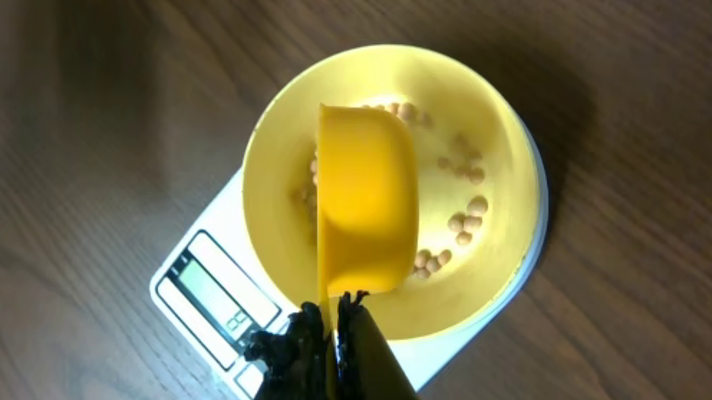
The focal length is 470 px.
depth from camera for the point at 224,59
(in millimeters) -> About 286 mm
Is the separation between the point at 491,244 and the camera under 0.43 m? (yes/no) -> Yes
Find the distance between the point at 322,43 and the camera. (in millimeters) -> About 276 mm
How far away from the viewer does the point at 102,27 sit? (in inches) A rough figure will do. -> About 12 in
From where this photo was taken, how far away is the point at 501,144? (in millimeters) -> About 187 mm
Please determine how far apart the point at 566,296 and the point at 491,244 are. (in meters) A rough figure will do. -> About 0.08 m
